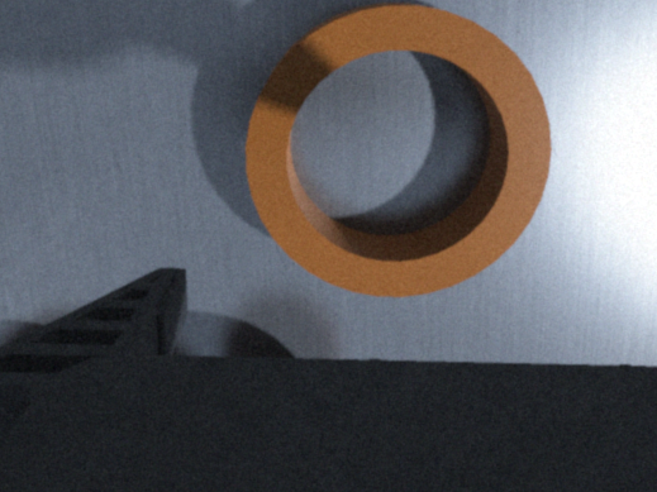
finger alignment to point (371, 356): 1 mm to the left; 81 mm down
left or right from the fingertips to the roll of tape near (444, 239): Right
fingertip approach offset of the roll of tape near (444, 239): 85 mm
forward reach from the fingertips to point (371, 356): 103 mm
